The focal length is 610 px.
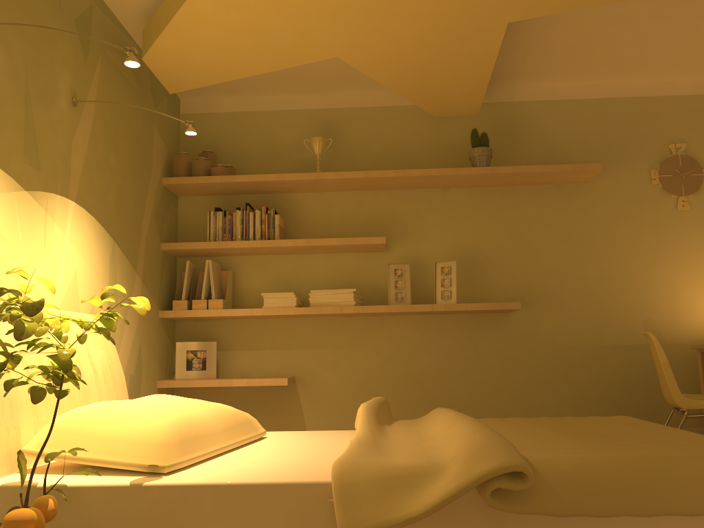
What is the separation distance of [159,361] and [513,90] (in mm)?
2779

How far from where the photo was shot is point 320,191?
3895 millimetres

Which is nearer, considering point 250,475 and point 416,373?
point 250,475

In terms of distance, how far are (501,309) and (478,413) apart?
0.68 m

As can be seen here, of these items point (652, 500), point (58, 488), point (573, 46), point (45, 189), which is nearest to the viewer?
point (652, 500)

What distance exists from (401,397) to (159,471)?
222cm

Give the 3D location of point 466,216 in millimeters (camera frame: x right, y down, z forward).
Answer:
(723, -297, 3851)

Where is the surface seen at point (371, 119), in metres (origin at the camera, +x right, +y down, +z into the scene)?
(0.13, -0.94, 3.97)

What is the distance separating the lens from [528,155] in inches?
153

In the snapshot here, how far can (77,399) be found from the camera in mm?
2189

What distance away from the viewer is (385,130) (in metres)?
3.96

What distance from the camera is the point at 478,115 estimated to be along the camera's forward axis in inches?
155

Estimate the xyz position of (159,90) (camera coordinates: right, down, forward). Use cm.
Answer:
(-115, -104, 365)

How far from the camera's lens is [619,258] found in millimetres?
3773

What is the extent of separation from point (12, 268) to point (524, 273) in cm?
280

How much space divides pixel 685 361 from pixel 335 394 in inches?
83.2

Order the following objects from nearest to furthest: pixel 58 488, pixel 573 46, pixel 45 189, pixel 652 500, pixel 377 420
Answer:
pixel 652 500 → pixel 58 488 → pixel 377 420 → pixel 45 189 → pixel 573 46

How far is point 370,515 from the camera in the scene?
144 centimetres

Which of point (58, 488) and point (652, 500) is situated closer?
point (652, 500)

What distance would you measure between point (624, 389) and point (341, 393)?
67.0 inches

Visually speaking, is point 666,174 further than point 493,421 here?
Yes

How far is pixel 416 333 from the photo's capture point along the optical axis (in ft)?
12.3

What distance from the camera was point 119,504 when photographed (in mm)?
1561
